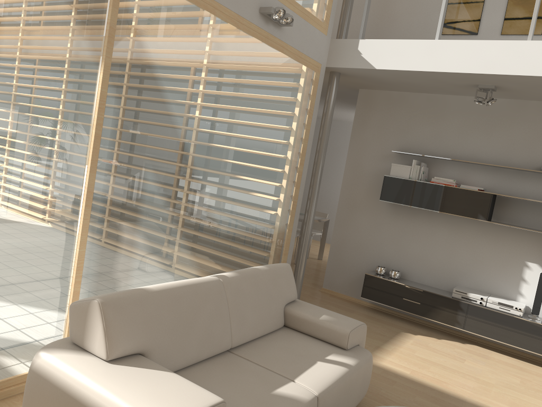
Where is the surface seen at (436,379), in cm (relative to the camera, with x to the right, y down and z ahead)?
(142, 151, 402)

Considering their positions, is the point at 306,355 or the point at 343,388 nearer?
the point at 343,388

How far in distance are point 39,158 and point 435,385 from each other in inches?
135

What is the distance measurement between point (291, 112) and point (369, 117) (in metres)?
1.67

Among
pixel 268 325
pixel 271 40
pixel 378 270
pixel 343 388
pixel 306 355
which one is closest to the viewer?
pixel 343 388

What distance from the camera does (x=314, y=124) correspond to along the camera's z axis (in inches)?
202

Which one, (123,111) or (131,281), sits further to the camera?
(131,281)

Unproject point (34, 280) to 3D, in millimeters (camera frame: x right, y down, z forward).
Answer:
(-1384, 450, 2743)

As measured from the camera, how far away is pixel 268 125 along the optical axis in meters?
4.41

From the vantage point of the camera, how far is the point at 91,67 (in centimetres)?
279

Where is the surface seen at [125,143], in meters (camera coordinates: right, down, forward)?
(-0.95, -0.39, 3.07)

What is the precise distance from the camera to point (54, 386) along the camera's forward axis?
6.82 feet

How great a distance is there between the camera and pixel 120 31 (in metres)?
2.88

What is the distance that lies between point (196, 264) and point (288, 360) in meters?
1.35

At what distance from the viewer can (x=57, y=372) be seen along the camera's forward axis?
209cm

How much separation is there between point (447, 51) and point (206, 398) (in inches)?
152

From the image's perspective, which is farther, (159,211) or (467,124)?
(467,124)

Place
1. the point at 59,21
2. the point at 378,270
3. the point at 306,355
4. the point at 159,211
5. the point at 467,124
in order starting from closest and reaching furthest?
the point at 59,21 → the point at 306,355 → the point at 159,211 → the point at 467,124 → the point at 378,270

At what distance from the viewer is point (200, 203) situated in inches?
150

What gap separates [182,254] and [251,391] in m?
1.57

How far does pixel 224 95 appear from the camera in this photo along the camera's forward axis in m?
3.80

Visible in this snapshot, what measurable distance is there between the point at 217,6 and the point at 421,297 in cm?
375

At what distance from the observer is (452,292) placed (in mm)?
5180
